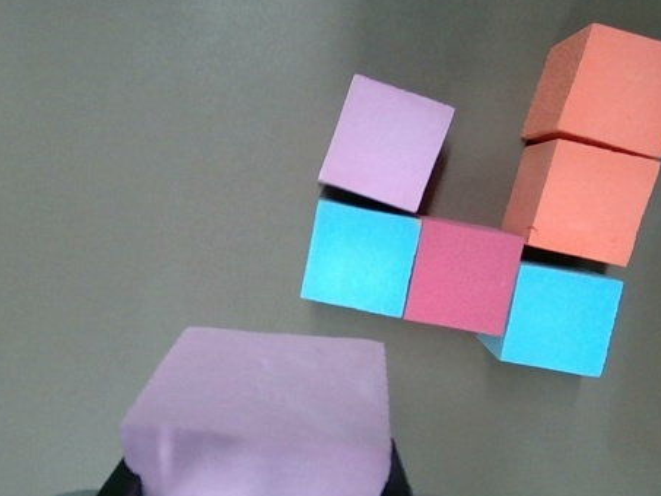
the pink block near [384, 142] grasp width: 6 cm
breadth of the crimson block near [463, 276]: 6 cm
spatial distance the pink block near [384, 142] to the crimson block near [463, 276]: 9 cm
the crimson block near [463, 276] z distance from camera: 33 cm
